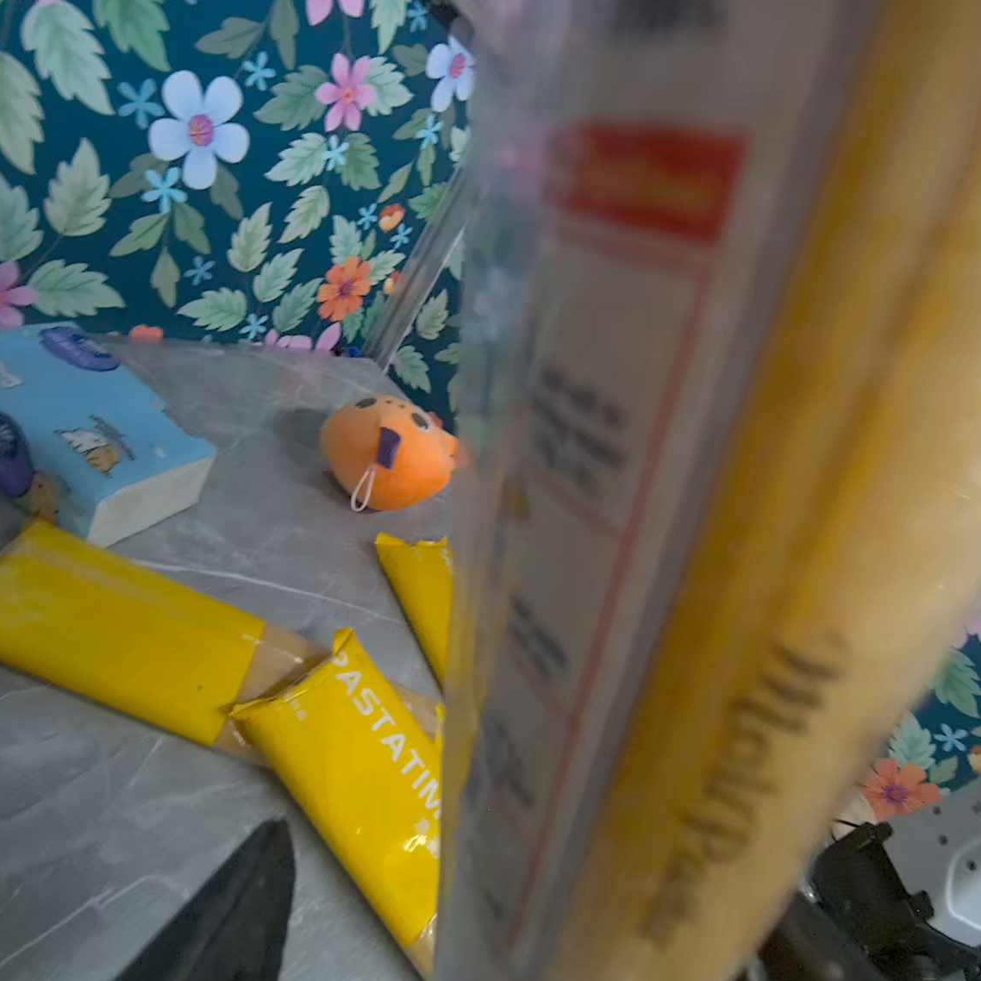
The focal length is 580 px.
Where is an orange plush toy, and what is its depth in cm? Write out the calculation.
Pixel: (389, 449)
Edge pixels: (336, 478), (440, 426)
Span in pixels = sqrt((440 - 336)^2 + (478 - 426)^2) = 116 px
Physical span: about 10.6 cm
Distance from the camera = focal length * physical span / span in pixels = 580 * 10.6 / 116 = 53.0 cm
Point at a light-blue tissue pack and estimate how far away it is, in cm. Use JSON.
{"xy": [32, 399], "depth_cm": 34.6}
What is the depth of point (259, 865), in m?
0.082
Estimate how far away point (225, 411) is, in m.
0.546
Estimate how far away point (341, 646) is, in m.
0.368
